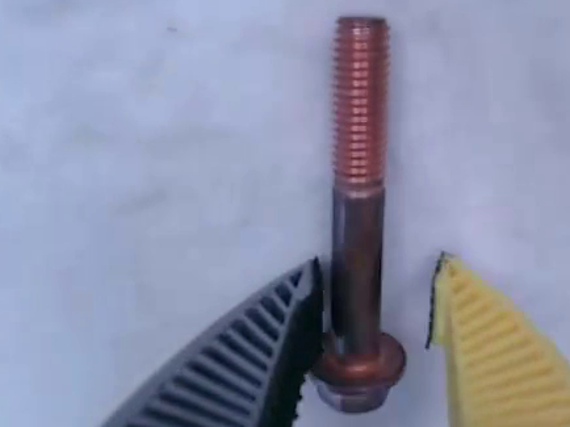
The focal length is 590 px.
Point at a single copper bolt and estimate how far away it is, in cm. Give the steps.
Location: (360, 172)
Edges: (355, 412), (383, 19)
Apparent size = √((383 - 355)² + (412 - 19)²) = 394 px
True size ≈ 7.8 cm
Depth = focal length · true size / apparent size = 590 · 7.8 / 394 = 11.7 cm
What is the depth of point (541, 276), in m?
0.132
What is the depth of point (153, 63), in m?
0.104
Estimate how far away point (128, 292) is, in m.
0.120
